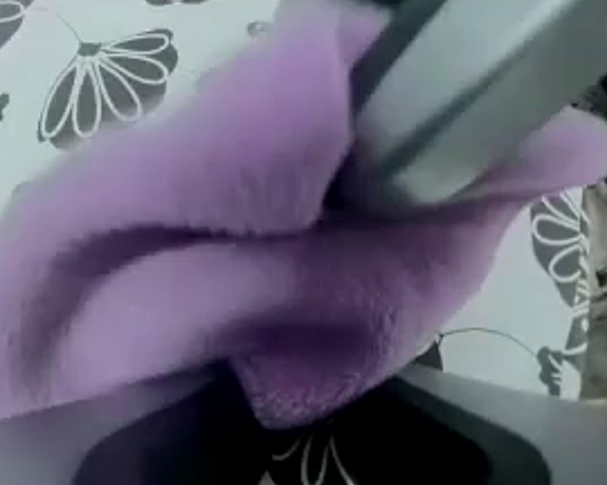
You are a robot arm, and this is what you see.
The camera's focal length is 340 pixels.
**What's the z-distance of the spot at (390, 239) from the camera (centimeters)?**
Approximately 8.0 cm.

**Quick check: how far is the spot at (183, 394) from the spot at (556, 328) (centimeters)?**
roughly 13.5 cm

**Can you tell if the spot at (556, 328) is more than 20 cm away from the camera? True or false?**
False

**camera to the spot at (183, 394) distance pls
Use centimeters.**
8.2 cm from the camera.

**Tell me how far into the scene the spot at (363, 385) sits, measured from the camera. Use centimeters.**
I'd estimate 8.8 cm.

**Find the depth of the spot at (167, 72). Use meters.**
0.113 m or so.

